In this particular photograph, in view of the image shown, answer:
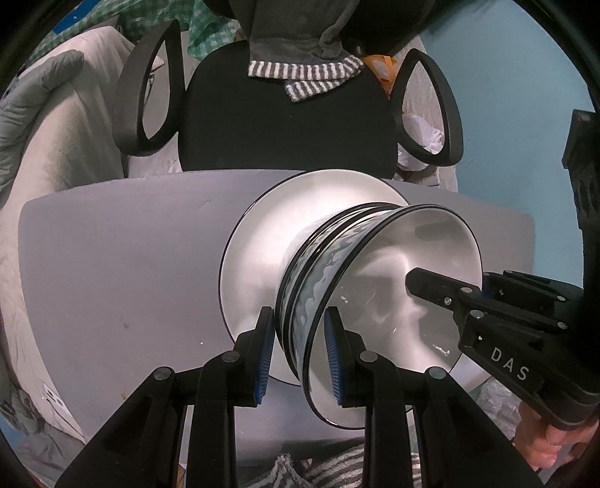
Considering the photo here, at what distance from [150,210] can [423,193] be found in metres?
0.273

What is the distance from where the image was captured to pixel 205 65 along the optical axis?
326mm

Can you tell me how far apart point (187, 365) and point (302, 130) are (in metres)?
0.417

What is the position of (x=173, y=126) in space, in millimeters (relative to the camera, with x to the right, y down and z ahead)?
(-222, -227, 333)

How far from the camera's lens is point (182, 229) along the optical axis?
0.175 metres

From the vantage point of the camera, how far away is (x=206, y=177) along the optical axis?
6.88 inches

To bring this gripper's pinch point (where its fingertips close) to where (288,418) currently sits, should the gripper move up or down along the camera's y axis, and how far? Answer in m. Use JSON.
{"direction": "down", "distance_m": 0.158}

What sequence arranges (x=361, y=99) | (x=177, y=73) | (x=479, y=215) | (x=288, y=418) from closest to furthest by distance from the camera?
(x=288, y=418) < (x=479, y=215) < (x=177, y=73) < (x=361, y=99)

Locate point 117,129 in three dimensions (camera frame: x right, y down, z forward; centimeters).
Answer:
(-22.8, -15.6, 19.8)

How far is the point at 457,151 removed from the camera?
0.300m

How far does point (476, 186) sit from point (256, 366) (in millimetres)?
703

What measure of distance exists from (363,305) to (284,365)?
77 millimetres

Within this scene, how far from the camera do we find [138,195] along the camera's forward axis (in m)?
0.162

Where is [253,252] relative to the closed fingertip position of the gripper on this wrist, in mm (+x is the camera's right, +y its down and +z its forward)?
(-27, -34, 19)

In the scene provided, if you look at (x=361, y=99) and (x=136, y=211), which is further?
(x=361, y=99)

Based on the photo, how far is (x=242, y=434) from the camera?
0.672 ft

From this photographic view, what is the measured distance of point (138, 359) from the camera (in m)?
0.175

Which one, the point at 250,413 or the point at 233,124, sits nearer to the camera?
the point at 250,413

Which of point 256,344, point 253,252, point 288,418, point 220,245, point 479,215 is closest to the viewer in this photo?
point 256,344

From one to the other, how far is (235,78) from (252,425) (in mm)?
561

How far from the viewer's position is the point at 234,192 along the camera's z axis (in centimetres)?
18.1

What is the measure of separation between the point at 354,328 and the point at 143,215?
0.192 metres

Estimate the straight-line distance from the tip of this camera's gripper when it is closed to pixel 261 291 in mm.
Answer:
33

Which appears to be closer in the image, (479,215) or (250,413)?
(250,413)

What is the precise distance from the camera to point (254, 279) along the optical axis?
15.2 centimetres

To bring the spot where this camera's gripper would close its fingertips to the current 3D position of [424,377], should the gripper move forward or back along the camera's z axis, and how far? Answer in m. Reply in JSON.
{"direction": "back", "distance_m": 0.069}

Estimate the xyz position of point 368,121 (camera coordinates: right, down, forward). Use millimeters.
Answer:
(155, -274, 413)
